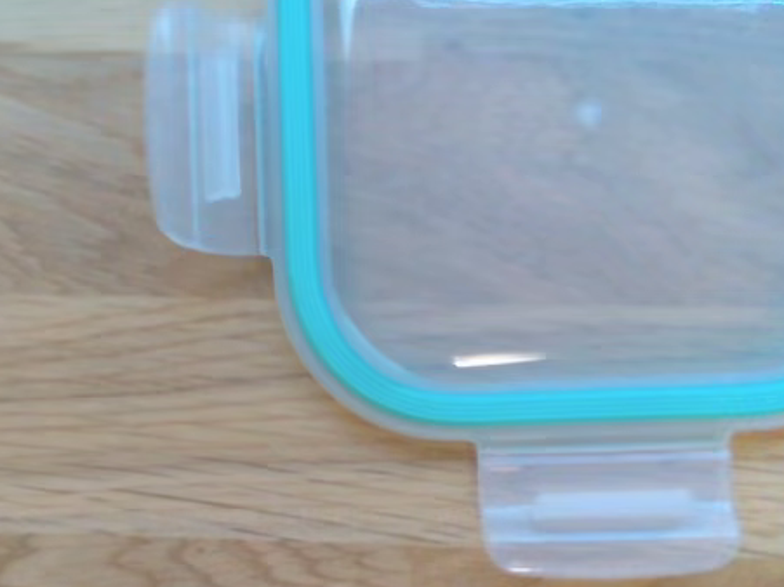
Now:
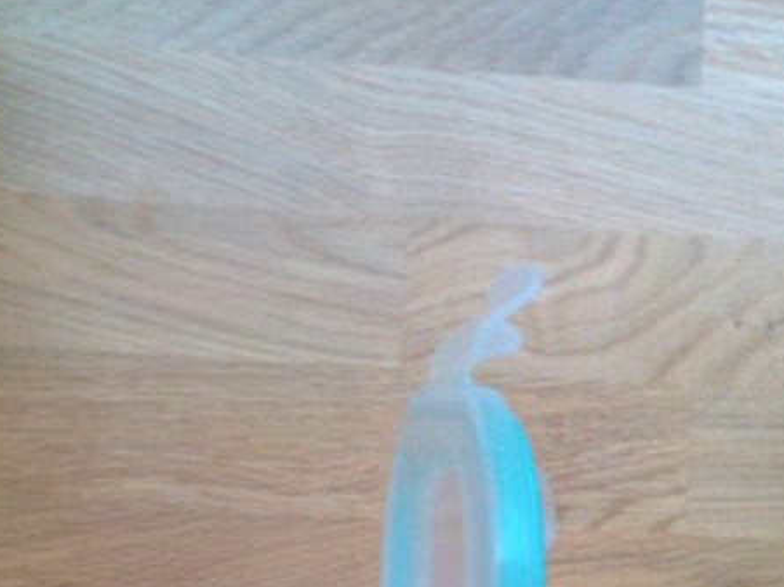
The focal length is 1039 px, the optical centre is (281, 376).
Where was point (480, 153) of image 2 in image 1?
out of view
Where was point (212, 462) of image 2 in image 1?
out of view
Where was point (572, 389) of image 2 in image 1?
out of view
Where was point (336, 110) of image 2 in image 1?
out of view
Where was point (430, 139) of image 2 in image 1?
out of view
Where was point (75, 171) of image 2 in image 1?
out of view
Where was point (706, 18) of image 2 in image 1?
out of view
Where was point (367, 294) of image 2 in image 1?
out of view
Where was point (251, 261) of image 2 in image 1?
out of view
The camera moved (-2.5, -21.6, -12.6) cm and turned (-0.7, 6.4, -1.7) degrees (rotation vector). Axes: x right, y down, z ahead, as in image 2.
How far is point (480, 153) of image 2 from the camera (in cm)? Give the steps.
Same point in image 1: out of view, so can't triangulate
Depth ≈ 35.7 cm
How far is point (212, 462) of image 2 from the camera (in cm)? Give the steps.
Same point in image 1: out of view, so can't triangulate
Depth ≈ 34.7 cm
